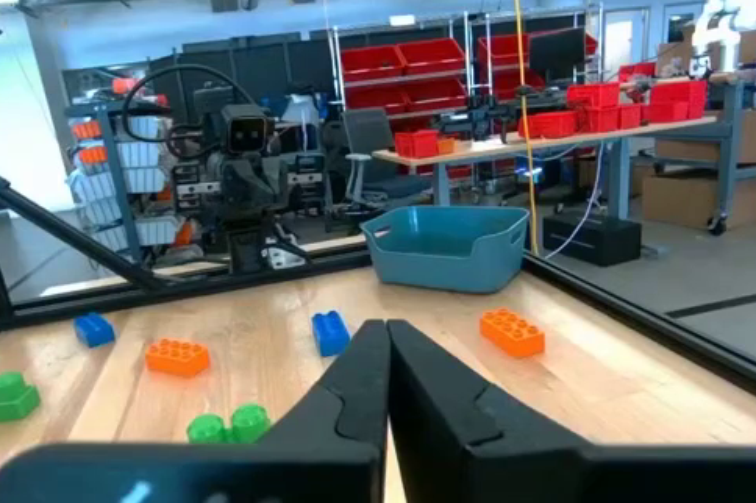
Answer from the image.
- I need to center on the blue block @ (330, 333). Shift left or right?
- left
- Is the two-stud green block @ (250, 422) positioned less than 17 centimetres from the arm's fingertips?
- nope
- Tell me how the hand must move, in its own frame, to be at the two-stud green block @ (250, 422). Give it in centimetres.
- 7.2 centimetres left, then 18.7 centimetres down, then 20.2 centimetres forward
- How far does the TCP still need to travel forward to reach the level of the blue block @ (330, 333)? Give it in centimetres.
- 36.1 centimetres
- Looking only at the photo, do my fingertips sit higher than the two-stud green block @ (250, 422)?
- yep
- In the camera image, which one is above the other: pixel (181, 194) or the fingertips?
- pixel (181, 194)
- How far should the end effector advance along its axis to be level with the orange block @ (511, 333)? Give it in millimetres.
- 326 millimetres
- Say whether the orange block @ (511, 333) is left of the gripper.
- nope
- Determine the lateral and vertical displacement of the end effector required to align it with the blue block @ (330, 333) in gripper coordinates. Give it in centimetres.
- 1.6 centimetres left, then 20.4 centimetres down
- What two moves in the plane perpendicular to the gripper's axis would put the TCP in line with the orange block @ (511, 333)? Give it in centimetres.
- 15.6 centimetres right, then 18.4 centimetres down
